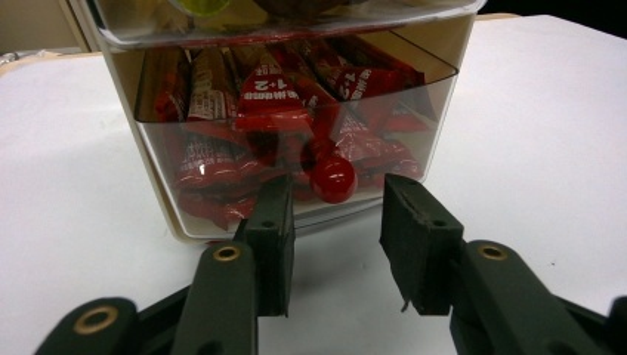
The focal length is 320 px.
### Where in the image can you see a red knob?
(333, 178)

### At which pixel can you see any red packets, and how far away, in millimetres?
(283, 96), 116 millimeters

### Give the depth of the point at (30, 24) relative to the camera. Roughly is fine.
1296 millimeters

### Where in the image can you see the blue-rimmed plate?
No blue-rimmed plate in view

### How far is the point at (274, 265) from me, looking through this camera? Roughly is fine.
73 millimeters

